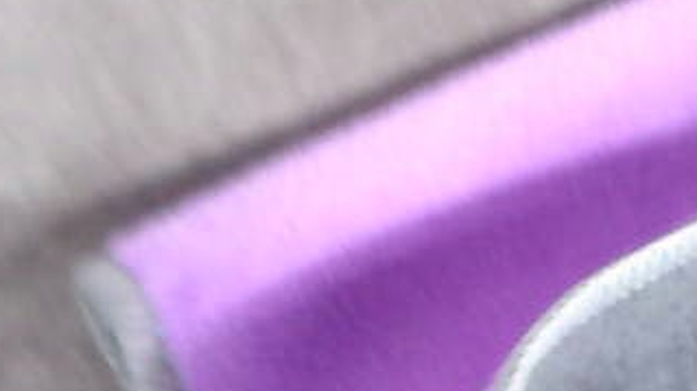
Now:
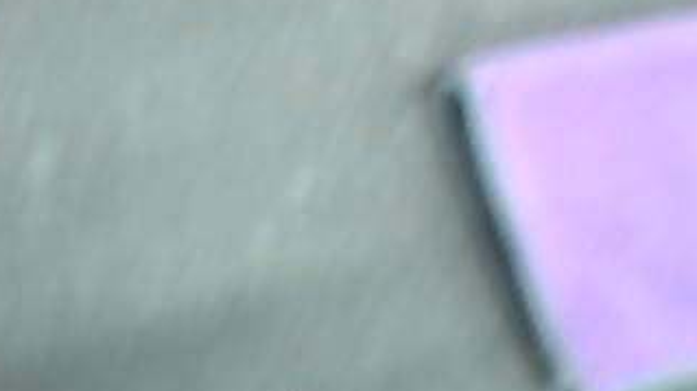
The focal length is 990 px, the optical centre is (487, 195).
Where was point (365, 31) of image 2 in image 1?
out of view
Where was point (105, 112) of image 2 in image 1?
out of view
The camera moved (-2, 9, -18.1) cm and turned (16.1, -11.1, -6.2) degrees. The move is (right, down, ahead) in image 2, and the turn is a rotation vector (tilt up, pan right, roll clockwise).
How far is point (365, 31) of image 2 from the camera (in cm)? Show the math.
Match in image 1: out of view, so can't triangulate
Depth by eye ≈ 34.9 cm
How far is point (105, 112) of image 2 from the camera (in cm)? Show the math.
Match in image 1: out of view, so can't triangulate
Depth by eye ≈ 31.6 cm
